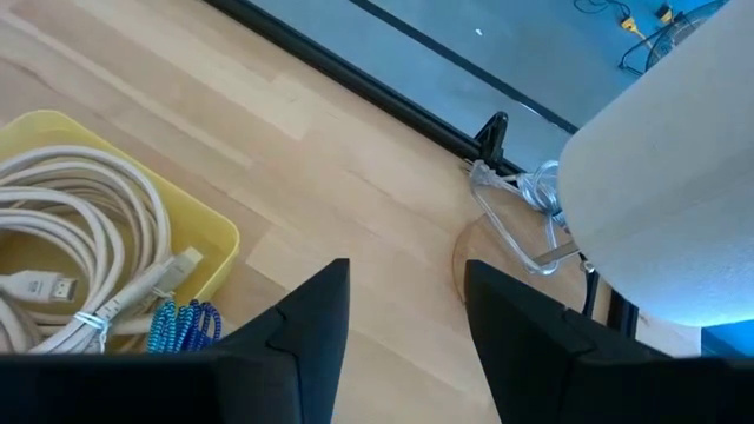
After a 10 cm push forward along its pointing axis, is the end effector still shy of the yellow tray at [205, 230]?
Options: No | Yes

Yes

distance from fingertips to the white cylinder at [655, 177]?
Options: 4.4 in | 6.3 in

6.3 in

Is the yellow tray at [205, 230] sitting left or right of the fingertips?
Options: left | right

left

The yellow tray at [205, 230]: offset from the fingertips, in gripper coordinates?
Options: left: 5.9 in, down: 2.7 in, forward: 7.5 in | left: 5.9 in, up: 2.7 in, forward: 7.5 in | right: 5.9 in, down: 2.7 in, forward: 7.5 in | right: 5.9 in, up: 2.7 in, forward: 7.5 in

left: 5.9 in, down: 2.7 in, forward: 7.5 in

